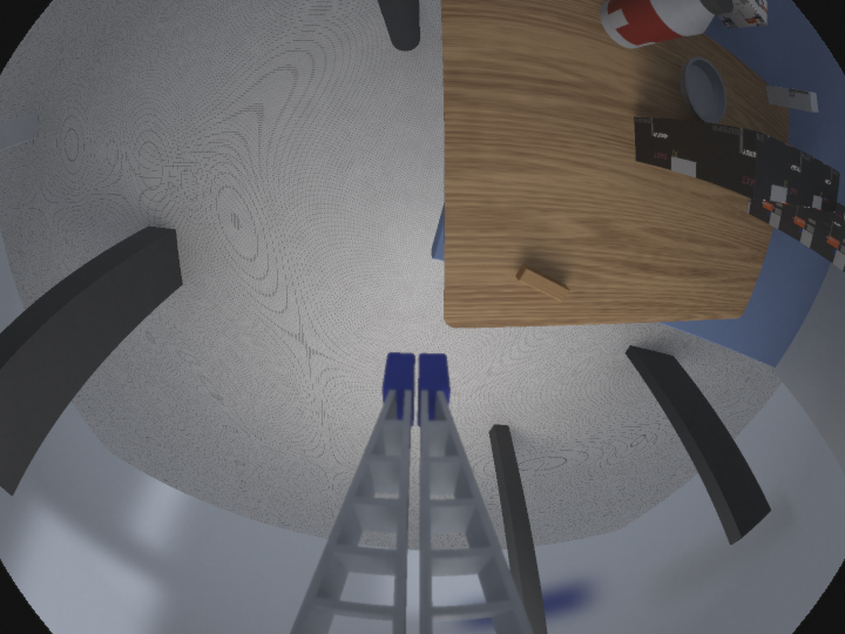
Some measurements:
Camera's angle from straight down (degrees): 33
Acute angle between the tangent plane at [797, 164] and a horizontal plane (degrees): 0
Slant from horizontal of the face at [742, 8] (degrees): 90
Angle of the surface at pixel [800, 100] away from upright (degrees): 0
